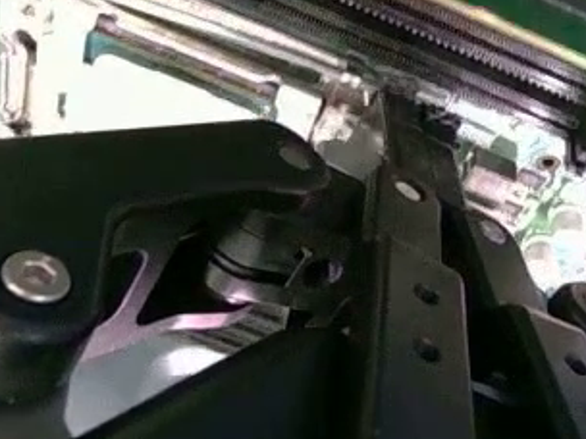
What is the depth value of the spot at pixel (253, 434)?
about 7.2 centimeters
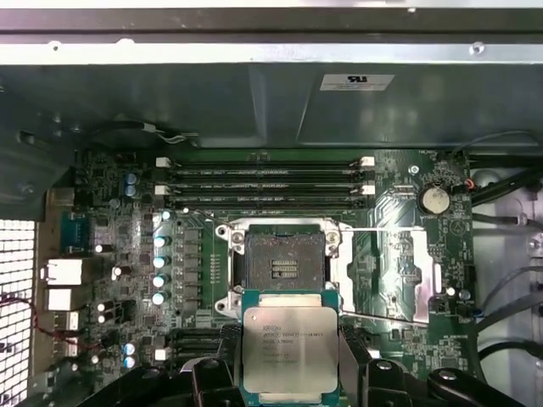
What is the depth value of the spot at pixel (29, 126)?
about 17.0 centimeters
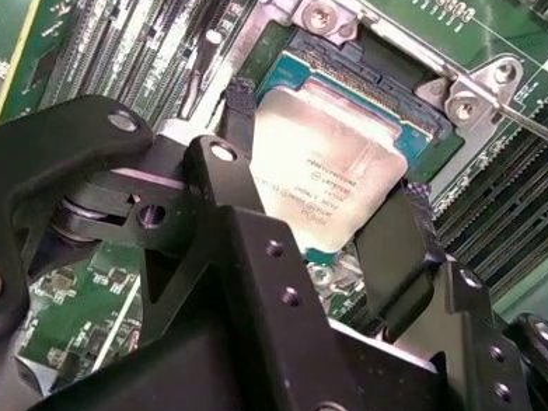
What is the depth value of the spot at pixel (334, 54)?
about 14.3 centimeters
